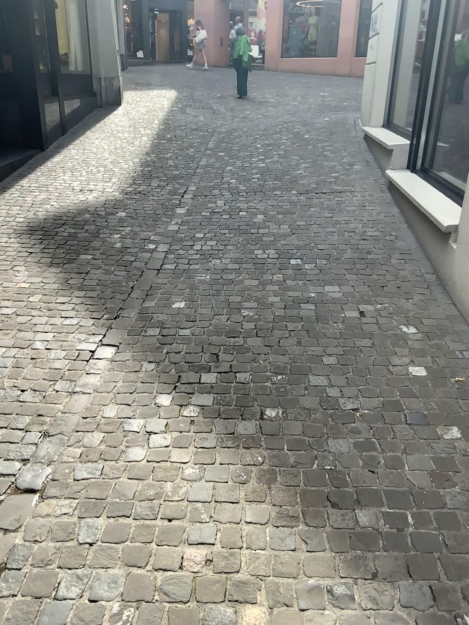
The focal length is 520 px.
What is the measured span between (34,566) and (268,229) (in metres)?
3.63

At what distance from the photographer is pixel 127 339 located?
3146 millimetres

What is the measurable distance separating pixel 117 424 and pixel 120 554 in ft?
2.36

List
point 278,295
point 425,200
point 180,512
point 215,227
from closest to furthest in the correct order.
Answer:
point 180,512 → point 278,295 → point 425,200 → point 215,227

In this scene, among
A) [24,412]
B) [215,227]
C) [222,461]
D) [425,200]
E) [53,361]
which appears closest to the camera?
[222,461]

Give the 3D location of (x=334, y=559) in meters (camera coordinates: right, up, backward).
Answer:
(0.33, -0.84, -1.72)

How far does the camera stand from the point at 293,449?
2.22 metres

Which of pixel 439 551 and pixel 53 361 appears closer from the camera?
pixel 439 551

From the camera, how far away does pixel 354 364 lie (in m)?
2.86

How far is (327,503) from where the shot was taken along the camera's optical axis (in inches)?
76.4

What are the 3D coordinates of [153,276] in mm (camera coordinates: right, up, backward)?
(-613, 229, -4004)

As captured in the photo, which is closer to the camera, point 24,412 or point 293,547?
point 293,547

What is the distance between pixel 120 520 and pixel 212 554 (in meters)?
0.37

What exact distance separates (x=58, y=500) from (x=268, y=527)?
798mm

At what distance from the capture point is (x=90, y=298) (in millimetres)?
3656

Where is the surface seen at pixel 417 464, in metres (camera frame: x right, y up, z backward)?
(0.75, -0.65, -2.12)

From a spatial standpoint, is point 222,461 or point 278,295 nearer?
point 222,461

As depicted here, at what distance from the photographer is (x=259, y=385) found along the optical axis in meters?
2.69

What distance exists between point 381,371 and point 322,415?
1.74 feet

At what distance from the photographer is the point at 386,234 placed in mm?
4668

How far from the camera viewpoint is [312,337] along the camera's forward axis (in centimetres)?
314

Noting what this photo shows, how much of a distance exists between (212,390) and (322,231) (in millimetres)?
2540

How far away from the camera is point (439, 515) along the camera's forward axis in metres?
1.88
